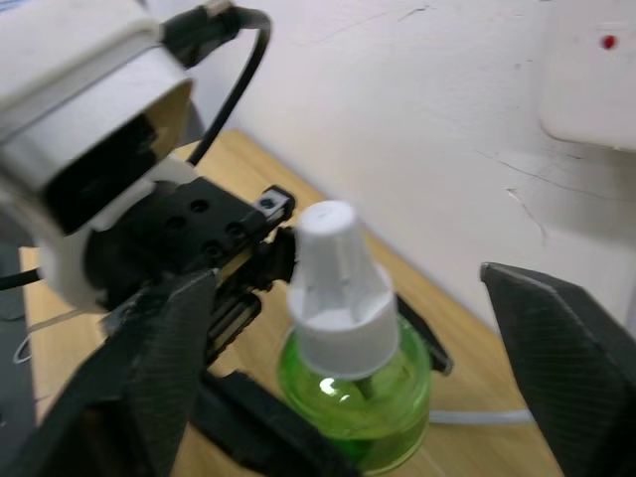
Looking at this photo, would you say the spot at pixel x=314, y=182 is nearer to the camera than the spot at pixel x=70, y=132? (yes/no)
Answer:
no
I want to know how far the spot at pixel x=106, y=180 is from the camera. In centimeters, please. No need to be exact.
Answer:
9 centimeters
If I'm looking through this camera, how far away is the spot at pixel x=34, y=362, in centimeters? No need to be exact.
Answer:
30 centimeters
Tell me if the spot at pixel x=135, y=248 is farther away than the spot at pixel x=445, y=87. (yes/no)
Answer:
no
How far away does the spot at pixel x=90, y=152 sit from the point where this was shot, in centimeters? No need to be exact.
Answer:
8 centimeters
